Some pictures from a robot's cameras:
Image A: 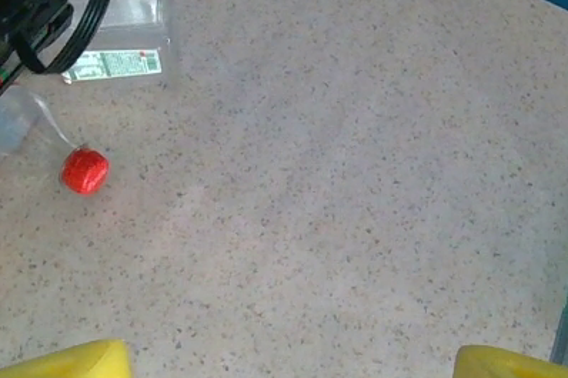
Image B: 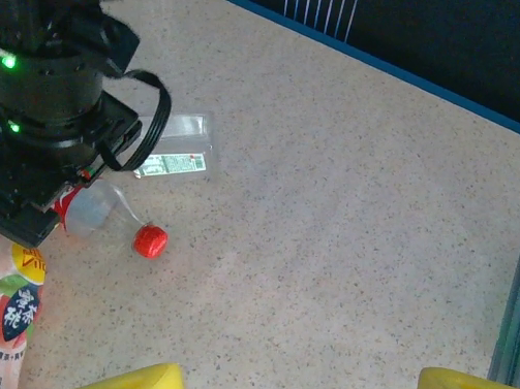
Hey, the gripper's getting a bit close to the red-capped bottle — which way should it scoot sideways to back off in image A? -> Right
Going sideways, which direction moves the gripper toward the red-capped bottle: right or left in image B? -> Left
